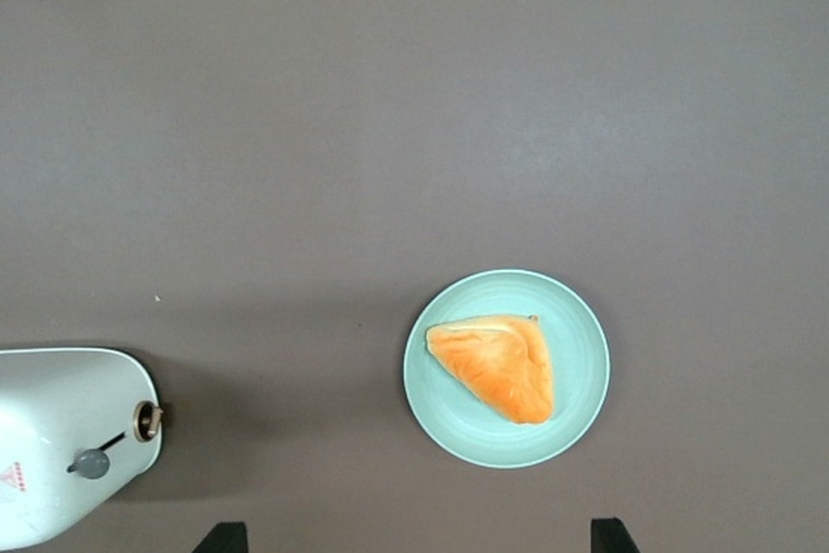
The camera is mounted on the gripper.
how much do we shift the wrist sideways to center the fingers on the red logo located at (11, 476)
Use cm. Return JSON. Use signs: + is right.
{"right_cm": -33.1}
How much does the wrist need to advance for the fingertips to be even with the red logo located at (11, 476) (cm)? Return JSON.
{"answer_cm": 26.6}
